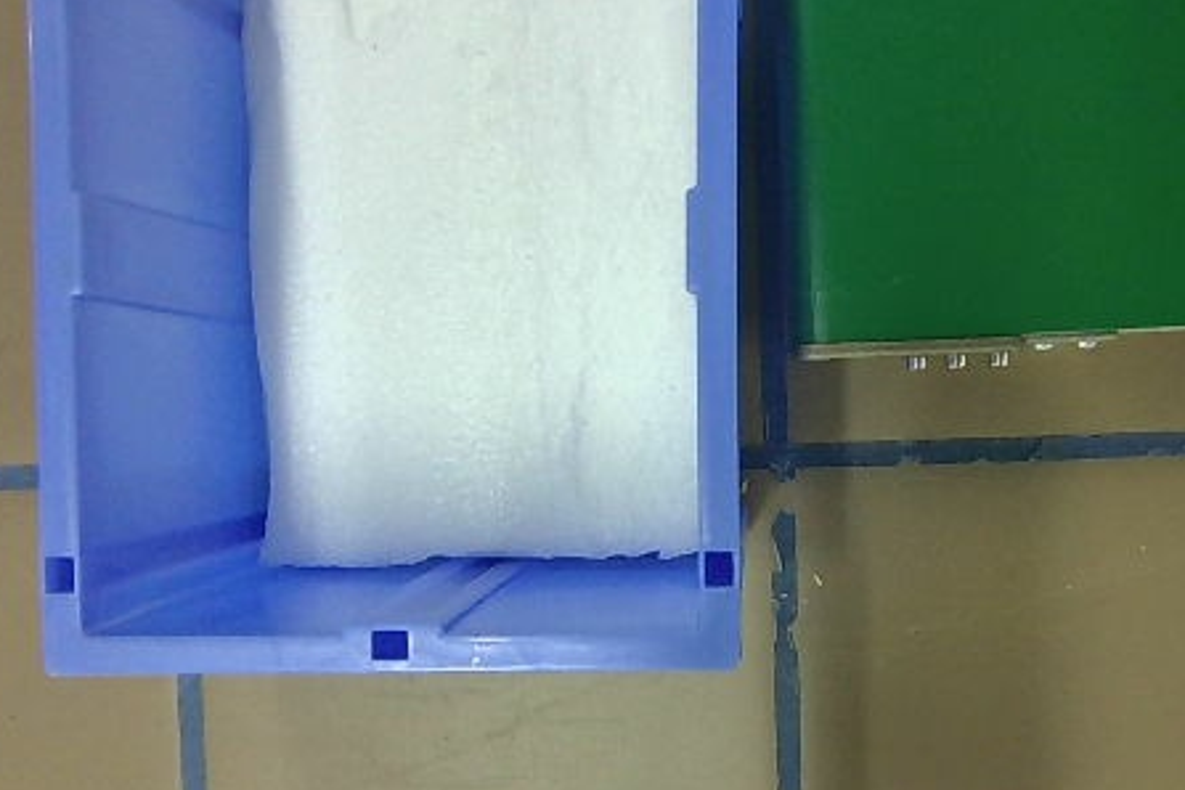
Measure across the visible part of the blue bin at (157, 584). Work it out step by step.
Real size ≈ 20.0 cm
Opposite edges: (35, 238), (733, 238)
Apparent size = 733 - 35 = 698 px
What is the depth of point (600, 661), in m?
0.36
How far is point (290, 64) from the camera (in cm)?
45.1
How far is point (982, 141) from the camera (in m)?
0.42
